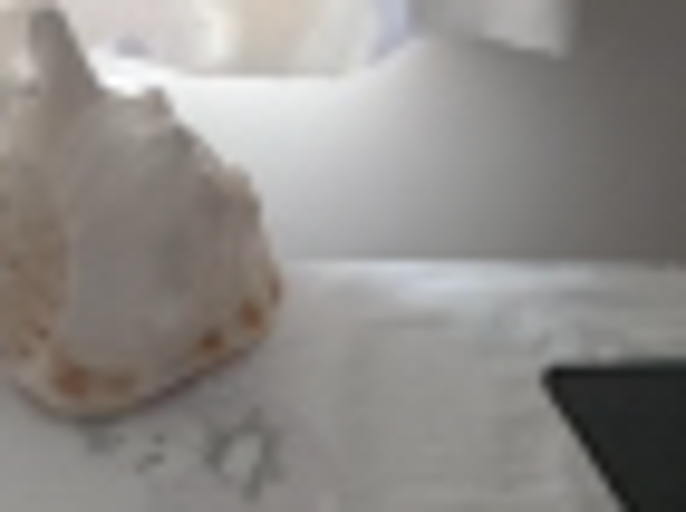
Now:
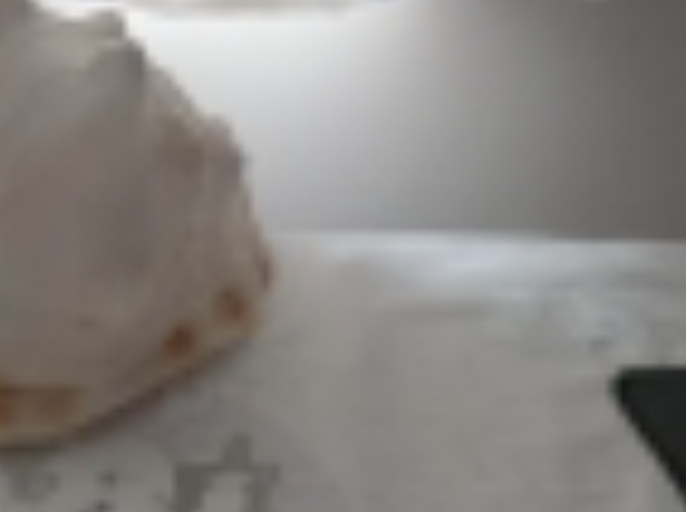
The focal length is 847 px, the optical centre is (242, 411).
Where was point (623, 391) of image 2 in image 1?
[552, 381]
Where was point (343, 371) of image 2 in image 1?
[333, 366]
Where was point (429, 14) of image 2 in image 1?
[416, 73]
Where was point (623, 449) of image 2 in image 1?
[546, 422]
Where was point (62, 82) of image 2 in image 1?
[127, 149]
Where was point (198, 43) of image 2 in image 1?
[221, 100]
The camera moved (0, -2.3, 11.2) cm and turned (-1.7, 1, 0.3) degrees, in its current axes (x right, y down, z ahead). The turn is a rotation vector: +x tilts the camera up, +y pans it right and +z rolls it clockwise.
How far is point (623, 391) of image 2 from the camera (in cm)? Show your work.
In image 1: (552, 381)
Lens distortion: too large to triangulate
Estimated depth ≈ 33.8 cm
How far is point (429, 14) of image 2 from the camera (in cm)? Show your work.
In image 1: (416, 73)
Lens distortion: too large to triangulate
Estimated depth ≈ 59.8 cm
